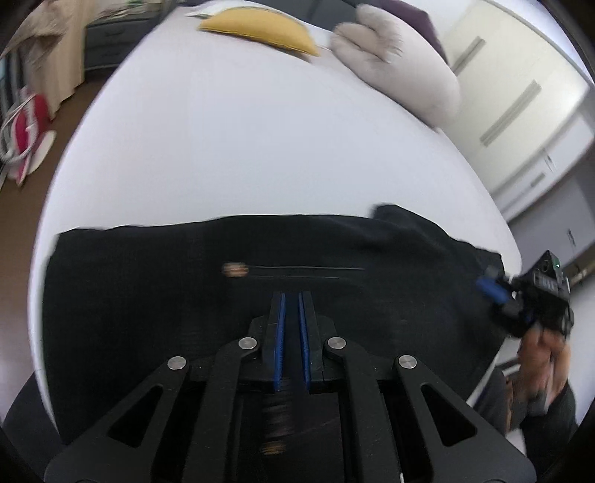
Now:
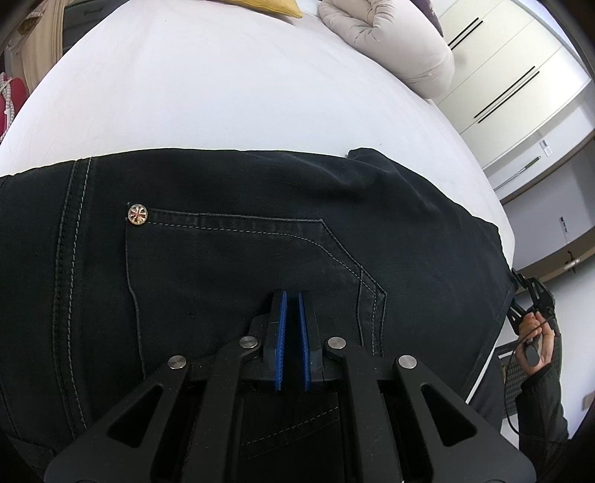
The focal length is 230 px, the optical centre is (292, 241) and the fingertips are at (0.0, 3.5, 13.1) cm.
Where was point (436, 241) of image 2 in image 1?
[441, 276]
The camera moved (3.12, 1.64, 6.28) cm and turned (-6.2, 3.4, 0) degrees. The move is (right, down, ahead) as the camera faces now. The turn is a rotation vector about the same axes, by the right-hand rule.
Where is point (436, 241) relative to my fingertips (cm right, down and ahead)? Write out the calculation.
Same point in image 1: (441, 276)
Lens distortion: too large to triangulate
Depth by eye ≈ 19.8 cm
Right of the camera ≈ 14.4 cm
Down from the camera ≈ 0.0 cm
Offset = (right, down, depth) - fingertips = (14.4, 0.0, 19.8) - (0.0, 3.5, 13.1) = (14.4, -3.5, 6.7) cm
Between the fingers? no
